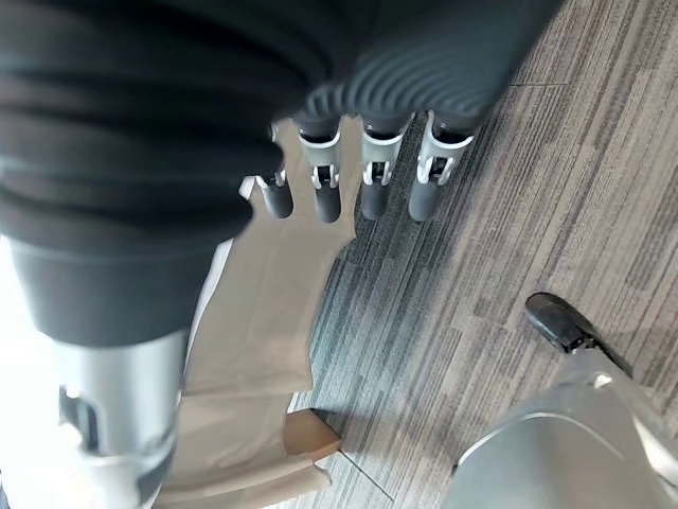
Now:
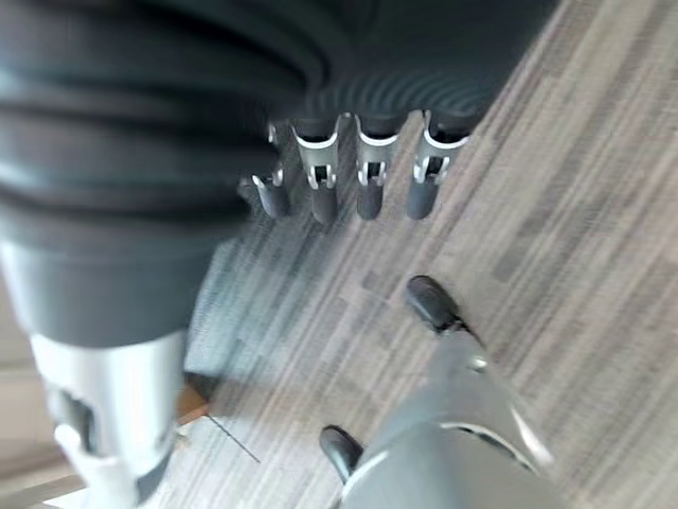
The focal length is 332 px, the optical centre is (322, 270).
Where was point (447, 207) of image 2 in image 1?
[555, 219]
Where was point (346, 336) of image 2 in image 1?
[465, 367]
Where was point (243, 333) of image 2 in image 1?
[363, 370]
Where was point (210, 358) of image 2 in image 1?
[337, 396]
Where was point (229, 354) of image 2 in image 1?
[353, 391]
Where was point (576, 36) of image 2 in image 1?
[662, 26]
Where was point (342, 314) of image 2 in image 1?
[457, 343]
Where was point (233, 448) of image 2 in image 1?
[366, 484]
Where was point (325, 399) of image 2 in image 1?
[452, 433]
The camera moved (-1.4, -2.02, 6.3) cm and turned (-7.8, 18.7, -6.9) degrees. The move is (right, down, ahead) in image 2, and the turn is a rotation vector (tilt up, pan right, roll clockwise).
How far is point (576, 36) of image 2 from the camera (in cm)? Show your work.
Same point in image 1: (662, 26)
Lens distortion: too large to triangulate
Depth by eye ≈ 52.4 cm
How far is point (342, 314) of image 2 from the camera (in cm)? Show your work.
Same point in image 1: (457, 343)
Lens distortion: small
Corrected for the turn = (457, 343) rotated by (7.8, -18.7, 6.9) degrees = (334, 301)
Shift in y = 301 - 314 = -13 px
Pixels from centre = 301 - 270 = 31 px
Depth = (focal length · move down - pixels from centre · move ahead) / shift = (332 · (-2.02) - 31 · 6.3) / (-13) = (-670.64 - 195.3) / (-13) = -865.94 / (-13) = 66.6 cm
